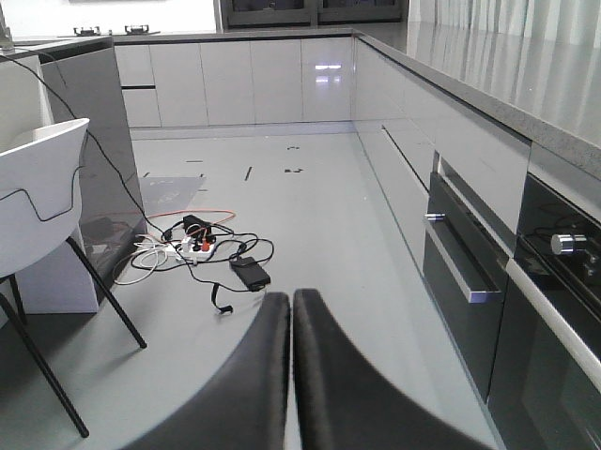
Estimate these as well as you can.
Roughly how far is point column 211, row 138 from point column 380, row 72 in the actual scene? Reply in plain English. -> The 3D distance between point column 211, row 138 and point column 380, row 72 comes to 1.96 meters.
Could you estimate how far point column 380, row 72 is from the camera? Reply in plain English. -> From the viewpoint of this photo, point column 380, row 72 is 2.28 meters away.
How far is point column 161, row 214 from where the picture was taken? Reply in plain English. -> Point column 161, row 214 sits 2.51 meters from the camera.
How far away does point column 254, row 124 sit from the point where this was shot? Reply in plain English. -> The distance between the lens and point column 254, row 124 is 3.87 meters.
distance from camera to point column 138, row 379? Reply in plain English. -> In camera coordinates, point column 138, row 379 has a depth of 1.40 meters.
